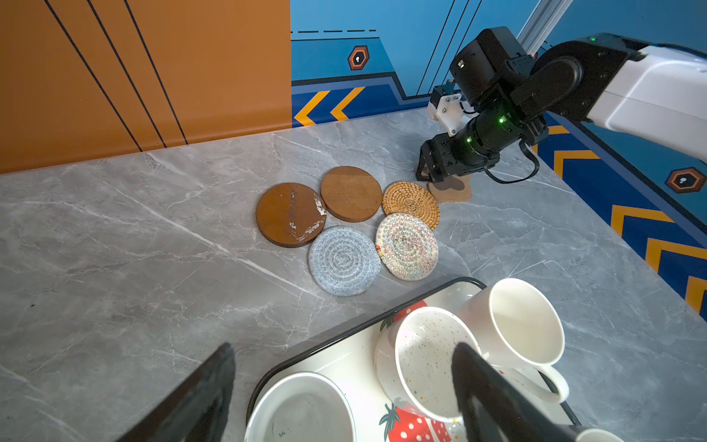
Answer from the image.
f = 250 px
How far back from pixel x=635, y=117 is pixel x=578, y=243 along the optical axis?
10.3 in
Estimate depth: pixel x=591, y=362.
14.1 in
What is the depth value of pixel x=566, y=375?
13.5 in
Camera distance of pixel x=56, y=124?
14.2 in
